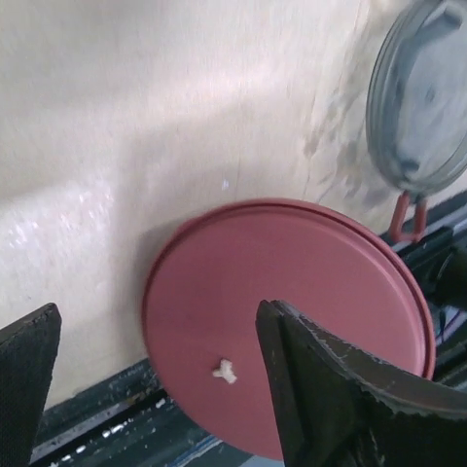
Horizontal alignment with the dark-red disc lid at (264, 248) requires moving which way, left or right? Right
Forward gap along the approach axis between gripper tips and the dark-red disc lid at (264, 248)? 1.8in
